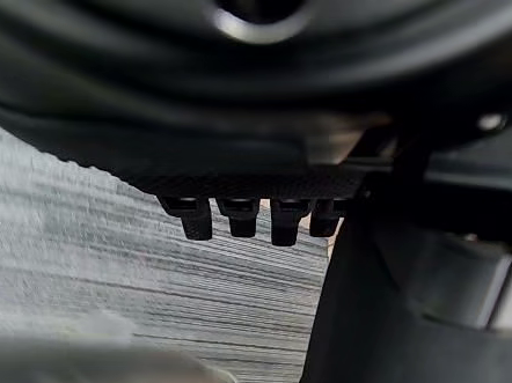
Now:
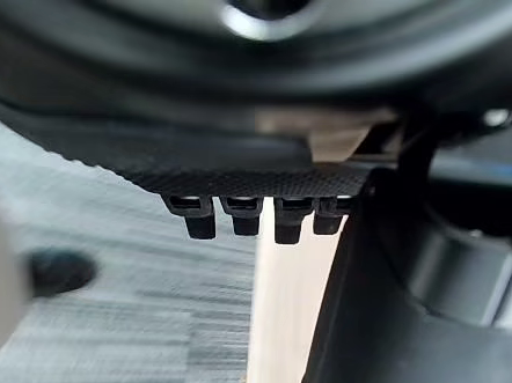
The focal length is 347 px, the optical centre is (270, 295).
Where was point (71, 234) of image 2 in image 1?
[139, 348]
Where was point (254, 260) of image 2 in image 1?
hidden
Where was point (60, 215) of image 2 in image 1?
[129, 328]
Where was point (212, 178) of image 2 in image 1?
on the gripper
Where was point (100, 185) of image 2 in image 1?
[170, 291]
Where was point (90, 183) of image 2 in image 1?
[161, 289]
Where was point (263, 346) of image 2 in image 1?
out of view
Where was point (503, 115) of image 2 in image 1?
on the gripper
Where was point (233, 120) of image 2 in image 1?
on the gripper
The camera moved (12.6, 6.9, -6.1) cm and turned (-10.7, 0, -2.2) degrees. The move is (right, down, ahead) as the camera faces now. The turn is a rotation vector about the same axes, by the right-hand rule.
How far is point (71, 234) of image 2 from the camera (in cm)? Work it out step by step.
In image 1: (139, 348)
Lens distortion: small
With the camera's turn undone = (139, 348) rotated by (10.7, 0, 2.2) degrees = (140, 278)
Disparity in x = 140 - 71 = 69 px
Pixels from centre = 140 - 270 = -130 px
Depth = (focal length × move right - pixels from centre × move ahead) / disparity = (347 × 12.6 - (-130) × (-6.1)) / 69 = (4372.2 - 793) / 69 = 3579.2 / 69 = 51.9 cm
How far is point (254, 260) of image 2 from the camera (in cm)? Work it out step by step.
In image 1: hidden, so can't triangulate
Depth ≈ 67.1 cm
